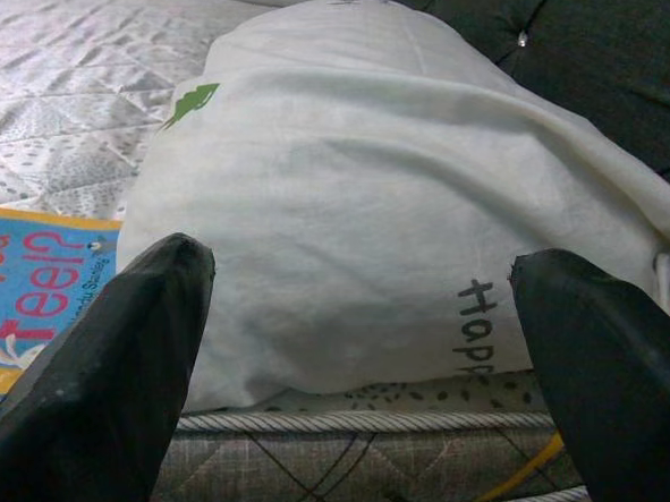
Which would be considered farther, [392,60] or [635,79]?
[635,79]

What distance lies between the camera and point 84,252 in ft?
1.111

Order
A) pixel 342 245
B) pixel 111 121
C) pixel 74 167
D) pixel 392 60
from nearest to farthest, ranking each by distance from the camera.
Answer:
pixel 342 245 < pixel 392 60 < pixel 74 167 < pixel 111 121

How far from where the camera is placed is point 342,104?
0.258m

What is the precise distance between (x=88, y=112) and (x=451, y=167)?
476 millimetres

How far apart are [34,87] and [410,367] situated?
0.572m

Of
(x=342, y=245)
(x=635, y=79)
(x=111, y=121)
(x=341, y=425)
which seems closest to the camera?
(x=342, y=245)

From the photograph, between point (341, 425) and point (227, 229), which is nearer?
point (227, 229)

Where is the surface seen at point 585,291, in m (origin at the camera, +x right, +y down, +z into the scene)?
(0.041, 0.007, 0.077)

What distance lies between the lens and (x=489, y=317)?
23.2 centimetres

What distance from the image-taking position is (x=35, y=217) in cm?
35.9

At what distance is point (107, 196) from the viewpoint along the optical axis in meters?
0.410

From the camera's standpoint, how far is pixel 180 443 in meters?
0.243

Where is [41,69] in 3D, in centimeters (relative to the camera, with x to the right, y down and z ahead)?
(-39.3, -24.3, 60.5)

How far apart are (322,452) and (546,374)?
0.200 m

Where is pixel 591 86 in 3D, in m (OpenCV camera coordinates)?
(0.224, -0.144, 0.405)

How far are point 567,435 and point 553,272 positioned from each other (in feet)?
0.094

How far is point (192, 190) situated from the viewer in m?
0.240

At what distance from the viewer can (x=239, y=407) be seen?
0.835 ft

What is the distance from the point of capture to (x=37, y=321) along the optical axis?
0.916 ft

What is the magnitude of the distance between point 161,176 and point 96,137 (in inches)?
11.52

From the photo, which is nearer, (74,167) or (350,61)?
(350,61)

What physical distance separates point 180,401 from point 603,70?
439 millimetres
